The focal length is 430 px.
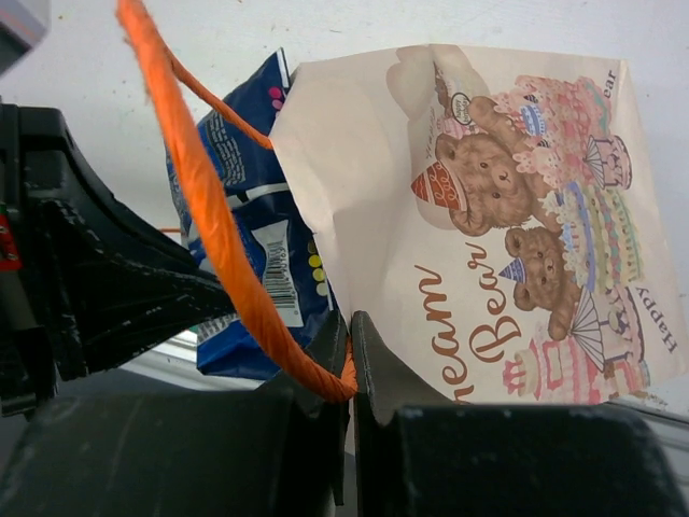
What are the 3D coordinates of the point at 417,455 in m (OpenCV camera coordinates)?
(0.005, 0.014, 0.031)

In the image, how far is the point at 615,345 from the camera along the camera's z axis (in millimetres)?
237

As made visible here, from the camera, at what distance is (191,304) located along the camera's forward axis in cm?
19.4

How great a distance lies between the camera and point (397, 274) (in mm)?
168

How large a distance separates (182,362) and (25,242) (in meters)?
0.349

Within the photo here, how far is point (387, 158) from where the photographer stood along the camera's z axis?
6.42 inches

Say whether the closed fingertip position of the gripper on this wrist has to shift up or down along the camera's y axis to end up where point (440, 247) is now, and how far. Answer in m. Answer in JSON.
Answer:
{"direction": "up", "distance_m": 0.026}

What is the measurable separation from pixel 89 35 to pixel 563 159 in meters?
0.485

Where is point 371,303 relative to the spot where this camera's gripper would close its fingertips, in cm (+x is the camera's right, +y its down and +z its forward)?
(0.8, -0.4, 0.4)

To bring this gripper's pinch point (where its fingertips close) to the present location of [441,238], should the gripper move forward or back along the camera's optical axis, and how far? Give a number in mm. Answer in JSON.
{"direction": "forward", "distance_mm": 37}

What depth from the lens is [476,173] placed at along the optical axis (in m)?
0.204

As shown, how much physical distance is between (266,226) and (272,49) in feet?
1.000

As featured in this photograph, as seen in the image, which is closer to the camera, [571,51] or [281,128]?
[281,128]

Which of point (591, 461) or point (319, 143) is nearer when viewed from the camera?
point (591, 461)

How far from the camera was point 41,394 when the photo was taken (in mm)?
154

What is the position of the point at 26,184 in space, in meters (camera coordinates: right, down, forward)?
(-0.092, -0.023, 0.118)

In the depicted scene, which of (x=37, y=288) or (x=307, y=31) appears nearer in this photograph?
(x=37, y=288)

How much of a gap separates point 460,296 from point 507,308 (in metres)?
0.028

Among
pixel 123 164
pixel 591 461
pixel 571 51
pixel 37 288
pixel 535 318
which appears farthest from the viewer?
pixel 123 164

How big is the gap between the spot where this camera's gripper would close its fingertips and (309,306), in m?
0.033

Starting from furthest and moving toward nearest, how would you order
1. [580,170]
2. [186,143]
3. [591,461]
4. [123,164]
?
1. [123,164]
2. [580,170]
3. [186,143]
4. [591,461]

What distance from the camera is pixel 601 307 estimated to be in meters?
0.235

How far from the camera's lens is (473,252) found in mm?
193

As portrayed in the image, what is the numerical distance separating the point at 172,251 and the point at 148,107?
32.5 centimetres

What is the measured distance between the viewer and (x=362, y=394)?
0.077 metres

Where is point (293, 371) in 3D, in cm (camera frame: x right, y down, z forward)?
(-1.0, 1.8, 7.4)

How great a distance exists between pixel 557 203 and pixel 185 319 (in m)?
0.200
